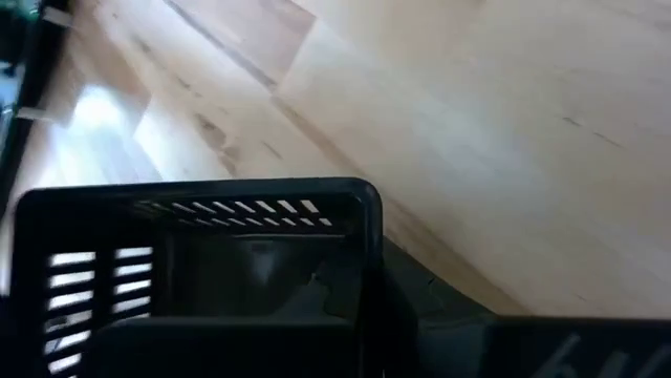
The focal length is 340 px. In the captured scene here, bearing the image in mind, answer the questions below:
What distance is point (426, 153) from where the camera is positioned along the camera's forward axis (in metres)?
0.112

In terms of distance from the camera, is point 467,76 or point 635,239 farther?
point 467,76

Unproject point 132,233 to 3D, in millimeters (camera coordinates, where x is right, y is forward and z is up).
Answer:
(-84, 138, -17)

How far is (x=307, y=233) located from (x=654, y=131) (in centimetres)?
10.9

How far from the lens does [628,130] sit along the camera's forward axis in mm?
83

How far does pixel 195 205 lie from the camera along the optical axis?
11.3 centimetres

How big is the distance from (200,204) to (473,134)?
0.089 m

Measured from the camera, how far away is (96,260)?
13.3 cm

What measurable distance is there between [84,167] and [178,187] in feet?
0.785

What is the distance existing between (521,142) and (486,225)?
0.026 m

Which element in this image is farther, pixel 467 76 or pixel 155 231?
pixel 155 231

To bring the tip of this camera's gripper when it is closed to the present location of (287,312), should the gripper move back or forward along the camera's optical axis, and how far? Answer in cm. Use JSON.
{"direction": "back", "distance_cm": 5.0}

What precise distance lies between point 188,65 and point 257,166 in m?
0.087

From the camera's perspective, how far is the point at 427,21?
0.373 feet

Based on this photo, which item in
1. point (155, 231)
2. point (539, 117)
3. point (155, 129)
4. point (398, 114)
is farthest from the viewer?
point (155, 129)

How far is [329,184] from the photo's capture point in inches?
3.64

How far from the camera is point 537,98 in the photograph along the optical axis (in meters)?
0.094

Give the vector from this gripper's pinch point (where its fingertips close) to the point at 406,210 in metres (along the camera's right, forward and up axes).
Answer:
(0.013, 0.006, 0.013)

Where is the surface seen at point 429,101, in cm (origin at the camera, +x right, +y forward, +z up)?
(3.0, 11.2, 3.0)

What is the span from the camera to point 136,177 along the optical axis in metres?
0.225

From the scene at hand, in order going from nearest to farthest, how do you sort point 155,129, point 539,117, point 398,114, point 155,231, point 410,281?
1. point 410,281
2. point 539,117
3. point 398,114
4. point 155,231
5. point 155,129

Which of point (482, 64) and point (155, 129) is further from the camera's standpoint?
point (155, 129)

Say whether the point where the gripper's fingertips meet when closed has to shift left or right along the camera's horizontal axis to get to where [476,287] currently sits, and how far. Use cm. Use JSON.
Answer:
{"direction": "right", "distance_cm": 3.2}

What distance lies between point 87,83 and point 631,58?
34.8 cm

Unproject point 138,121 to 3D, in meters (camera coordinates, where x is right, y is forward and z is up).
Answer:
(-0.134, 0.227, 0.047)

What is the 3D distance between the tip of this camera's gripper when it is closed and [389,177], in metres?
0.027

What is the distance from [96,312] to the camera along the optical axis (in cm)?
13.2
